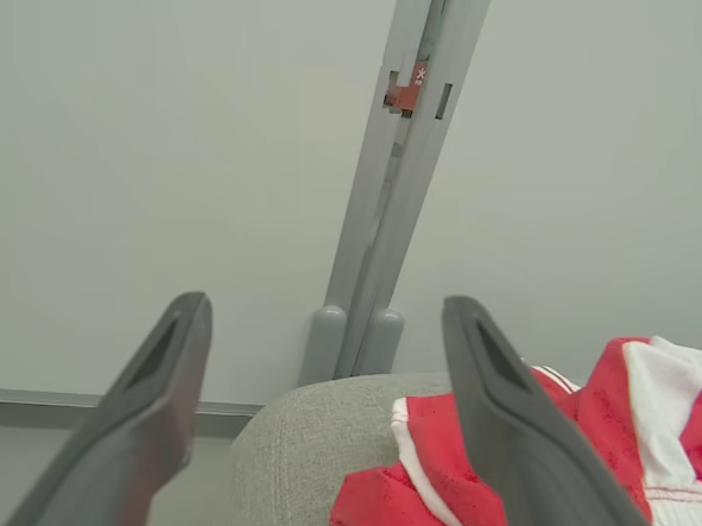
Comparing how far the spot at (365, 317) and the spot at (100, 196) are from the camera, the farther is the spot at (365, 317).
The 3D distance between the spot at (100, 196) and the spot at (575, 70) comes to fifty centimetres.
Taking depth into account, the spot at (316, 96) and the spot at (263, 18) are nine centimetres apart.
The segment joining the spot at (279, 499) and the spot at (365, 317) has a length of forty centimetres.
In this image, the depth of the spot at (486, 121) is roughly sixty-two centimetres.
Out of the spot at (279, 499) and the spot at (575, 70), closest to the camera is the spot at (279, 499).
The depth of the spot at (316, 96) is fifty-eight centimetres.
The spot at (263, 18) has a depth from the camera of fifty-four centimetres.
